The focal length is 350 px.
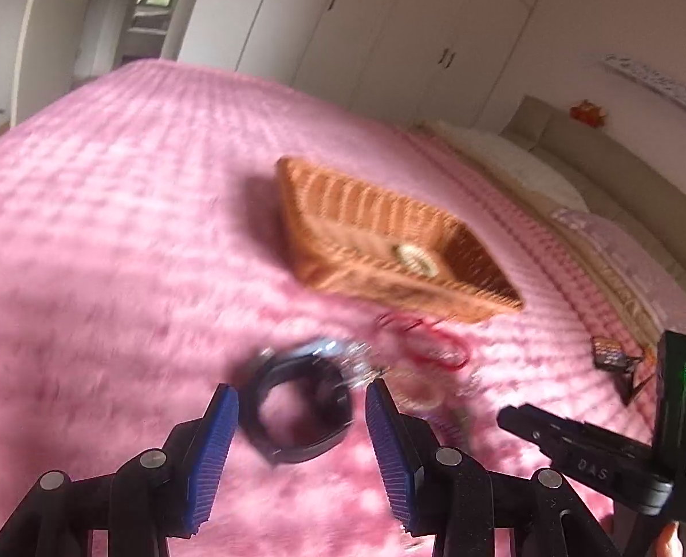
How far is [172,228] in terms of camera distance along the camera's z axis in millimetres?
293

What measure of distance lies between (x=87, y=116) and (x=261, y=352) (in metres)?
0.513

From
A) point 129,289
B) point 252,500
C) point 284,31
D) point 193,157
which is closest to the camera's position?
point 252,500

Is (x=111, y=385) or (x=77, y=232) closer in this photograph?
(x=111, y=385)

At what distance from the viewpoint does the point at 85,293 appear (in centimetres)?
19.5

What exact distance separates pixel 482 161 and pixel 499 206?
1.214 feet

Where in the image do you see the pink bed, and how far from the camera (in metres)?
(46, 280), 0.184 metres

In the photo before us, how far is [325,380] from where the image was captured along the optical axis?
0.669 feet

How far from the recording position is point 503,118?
7.139 ft

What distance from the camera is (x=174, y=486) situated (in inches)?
2.45

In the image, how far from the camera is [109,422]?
14.4 cm

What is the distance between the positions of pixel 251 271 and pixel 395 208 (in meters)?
0.236

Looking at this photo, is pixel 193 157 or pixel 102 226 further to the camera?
pixel 193 157

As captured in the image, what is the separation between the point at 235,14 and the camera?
59.74 inches

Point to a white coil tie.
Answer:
(413, 259)

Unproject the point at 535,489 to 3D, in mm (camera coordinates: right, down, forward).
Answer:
(49, 49, 65)

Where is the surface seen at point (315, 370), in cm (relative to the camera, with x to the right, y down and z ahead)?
(-1.7, 5.9, 22.1)

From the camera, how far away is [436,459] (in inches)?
3.04

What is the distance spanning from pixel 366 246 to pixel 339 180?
0.289ft
